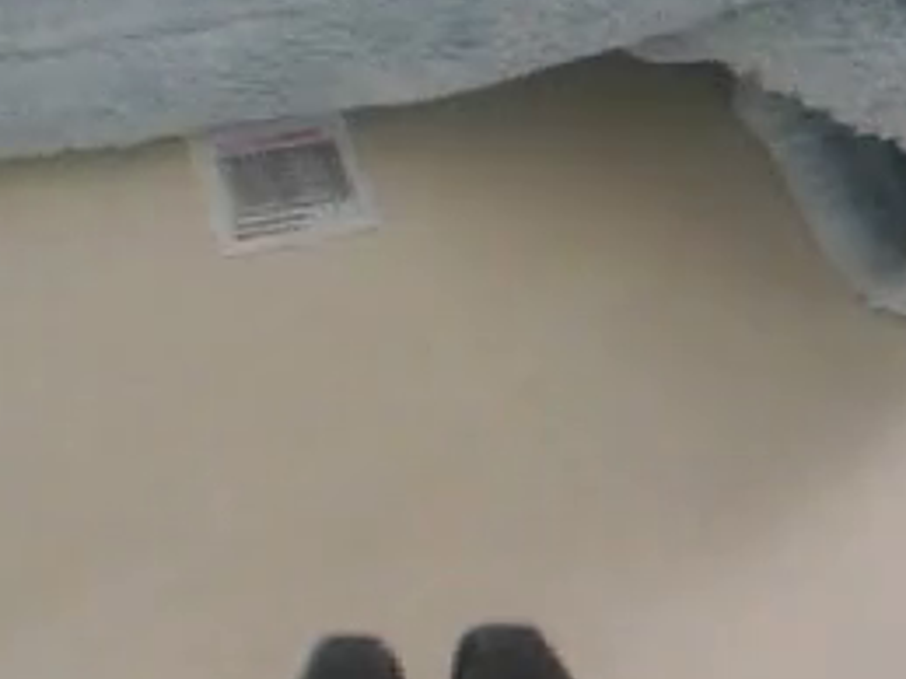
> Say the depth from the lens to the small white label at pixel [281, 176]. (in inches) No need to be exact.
12 in
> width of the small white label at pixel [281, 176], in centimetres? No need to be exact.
3 cm
